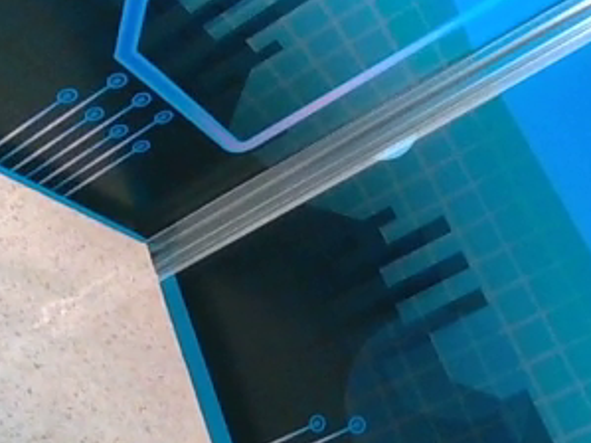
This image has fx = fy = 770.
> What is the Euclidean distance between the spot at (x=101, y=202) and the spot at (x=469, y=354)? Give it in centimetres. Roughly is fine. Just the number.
40
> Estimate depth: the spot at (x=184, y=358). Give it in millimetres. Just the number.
796
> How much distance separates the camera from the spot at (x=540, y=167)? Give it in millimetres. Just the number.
780
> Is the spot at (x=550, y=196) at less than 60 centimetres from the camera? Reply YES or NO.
NO
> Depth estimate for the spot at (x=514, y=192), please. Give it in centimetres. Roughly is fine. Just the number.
78
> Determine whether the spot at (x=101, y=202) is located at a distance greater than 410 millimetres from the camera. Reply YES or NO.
YES
